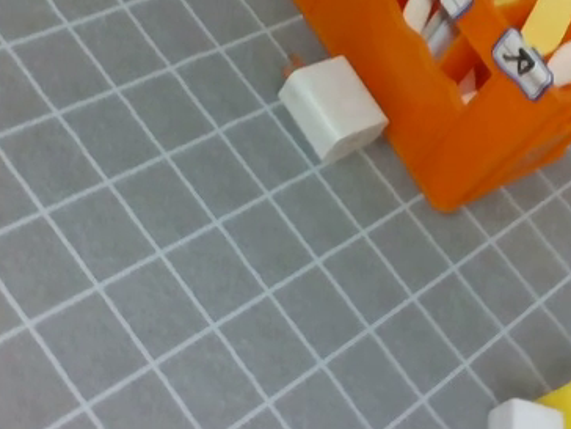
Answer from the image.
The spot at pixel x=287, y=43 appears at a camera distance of 600 mm.
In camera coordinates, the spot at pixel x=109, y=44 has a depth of 544 mm.
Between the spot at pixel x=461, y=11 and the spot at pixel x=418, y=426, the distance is 225 mm.
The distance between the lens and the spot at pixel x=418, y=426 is 509 mm.
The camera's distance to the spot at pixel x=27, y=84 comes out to 513 mm.
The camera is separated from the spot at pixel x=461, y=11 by 512 mm.
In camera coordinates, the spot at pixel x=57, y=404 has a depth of 441 mm.
